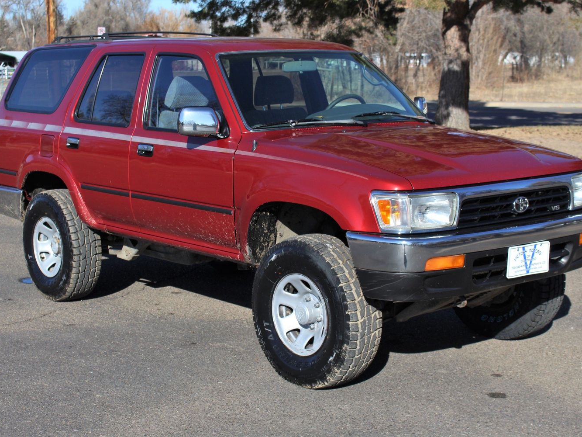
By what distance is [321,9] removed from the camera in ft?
66.6

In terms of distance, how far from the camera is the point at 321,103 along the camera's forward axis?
5.29 meters

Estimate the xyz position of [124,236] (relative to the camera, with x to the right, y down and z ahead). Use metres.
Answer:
(-1.22, 0.13, 5.80)

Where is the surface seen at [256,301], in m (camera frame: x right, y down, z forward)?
(-0.20, 0.48, 4.64)

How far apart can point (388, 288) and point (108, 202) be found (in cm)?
252

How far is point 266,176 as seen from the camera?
4531 mm

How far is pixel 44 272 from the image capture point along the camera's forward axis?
626 cm

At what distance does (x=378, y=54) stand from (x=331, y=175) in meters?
31.3

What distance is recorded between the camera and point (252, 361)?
490cm

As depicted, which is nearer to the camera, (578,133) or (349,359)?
(349,359)

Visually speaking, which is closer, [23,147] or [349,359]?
[349,359]

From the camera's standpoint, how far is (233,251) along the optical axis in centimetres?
495

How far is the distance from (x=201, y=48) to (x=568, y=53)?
2561 inches

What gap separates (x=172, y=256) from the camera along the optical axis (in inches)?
223

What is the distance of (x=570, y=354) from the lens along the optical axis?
16.4 feet

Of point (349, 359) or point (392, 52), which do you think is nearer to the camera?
point (349, 359)

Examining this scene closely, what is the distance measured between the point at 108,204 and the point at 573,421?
134 inches

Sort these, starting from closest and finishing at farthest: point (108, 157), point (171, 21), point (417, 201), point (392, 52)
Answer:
point (417, 201)
point (108, 157)
point (392, 52)
point (171, 21)

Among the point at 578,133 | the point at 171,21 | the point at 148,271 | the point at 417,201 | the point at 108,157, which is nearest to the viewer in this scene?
the point at 417,201

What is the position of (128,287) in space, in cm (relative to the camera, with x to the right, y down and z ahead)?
(-138, 58, 673)

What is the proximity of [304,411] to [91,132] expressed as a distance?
2748 mm

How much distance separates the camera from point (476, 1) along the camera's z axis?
1917 cm

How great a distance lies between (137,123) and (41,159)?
1.17m
